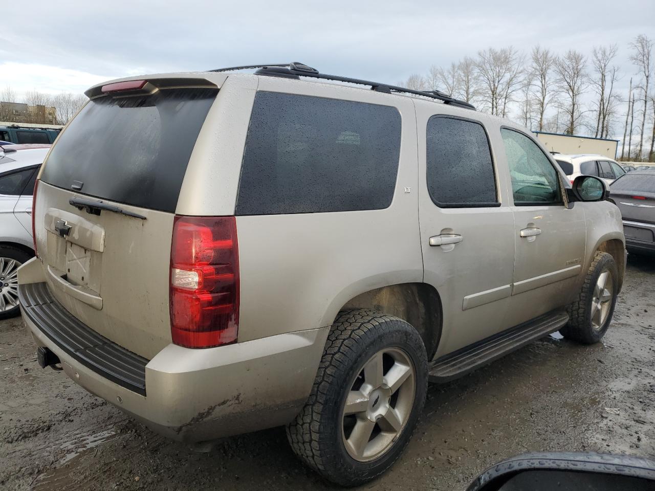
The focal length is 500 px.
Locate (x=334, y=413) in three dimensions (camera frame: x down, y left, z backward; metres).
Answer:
(0.75, -0.03, -2.22)

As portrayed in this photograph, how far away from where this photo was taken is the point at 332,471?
7.47 feet

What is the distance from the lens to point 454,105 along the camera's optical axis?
10.9ft

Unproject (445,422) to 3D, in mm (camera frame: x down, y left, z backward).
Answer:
(1125, -752, -3170)

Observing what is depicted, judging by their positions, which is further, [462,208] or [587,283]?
[587,283]

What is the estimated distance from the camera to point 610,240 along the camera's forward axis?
186 inches

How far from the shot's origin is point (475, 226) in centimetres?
296

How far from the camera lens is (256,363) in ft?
6.52

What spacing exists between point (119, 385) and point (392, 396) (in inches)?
54.1

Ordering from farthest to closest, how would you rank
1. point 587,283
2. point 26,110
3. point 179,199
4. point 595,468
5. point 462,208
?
point 26,110, point 587,283, point 462,208, point 179,199, point 595,468

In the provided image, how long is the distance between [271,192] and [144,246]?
0.55 m

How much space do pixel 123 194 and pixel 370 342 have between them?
128 centimetres

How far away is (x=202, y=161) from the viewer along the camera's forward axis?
1.92 meters

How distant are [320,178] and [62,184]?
1386mm

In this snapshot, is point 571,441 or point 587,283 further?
point 587,283

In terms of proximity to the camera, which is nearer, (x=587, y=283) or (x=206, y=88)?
(x=206, y=88)

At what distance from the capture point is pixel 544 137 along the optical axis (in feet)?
111

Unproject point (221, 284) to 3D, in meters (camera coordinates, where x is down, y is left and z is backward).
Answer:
(0.15, 0.40, -1.89)

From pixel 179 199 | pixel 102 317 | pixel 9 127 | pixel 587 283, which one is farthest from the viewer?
pixel 9 127

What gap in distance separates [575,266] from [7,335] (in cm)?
489

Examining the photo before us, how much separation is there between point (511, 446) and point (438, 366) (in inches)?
24.8

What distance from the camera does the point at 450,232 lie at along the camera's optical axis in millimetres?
2793

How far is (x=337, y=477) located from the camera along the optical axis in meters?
2.32
